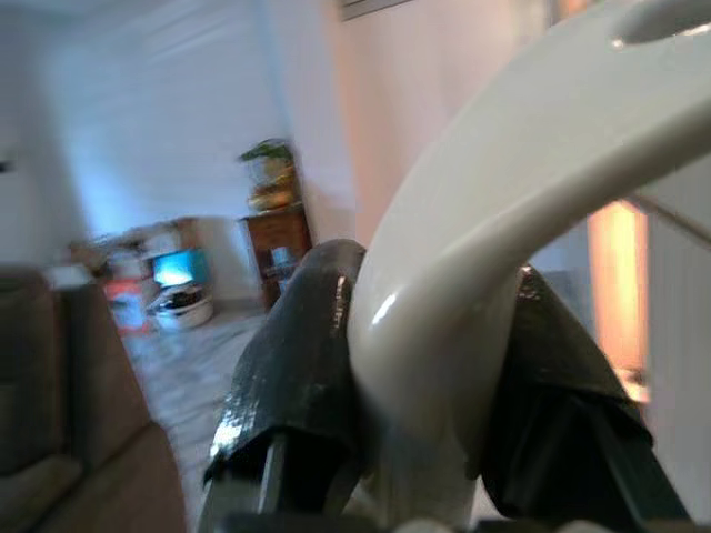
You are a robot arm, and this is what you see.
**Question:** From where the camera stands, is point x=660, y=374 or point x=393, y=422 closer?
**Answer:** Point x=393, y=422

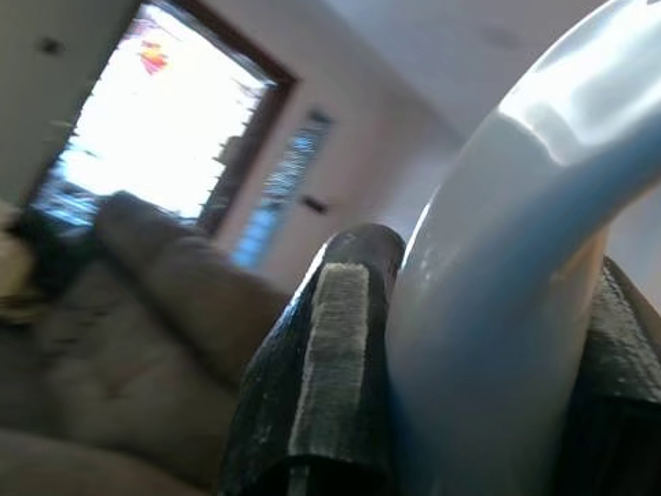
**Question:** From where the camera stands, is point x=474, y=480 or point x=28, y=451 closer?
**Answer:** Point x=474, y=480

